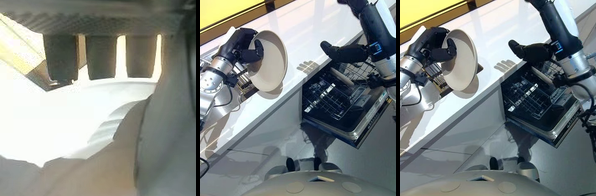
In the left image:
| camera-to-surface at 168,94 distance | 0.062 m. |
| camera depth of the surface at 192,151 | 0.057 m. |
| the surface at 176,119 ↔ the surface at 192,151 distance | 0.008 m. |
| distant one of the surface at 52,161, the surface at 156,135 | The surface at 52,161. |
| range to the surface at 174,61 | 0.059 m. |
| depth to the surface at 176,119 | 0.059 m. |
| camera depth of the surface at 124,85 | 0.111 m. |
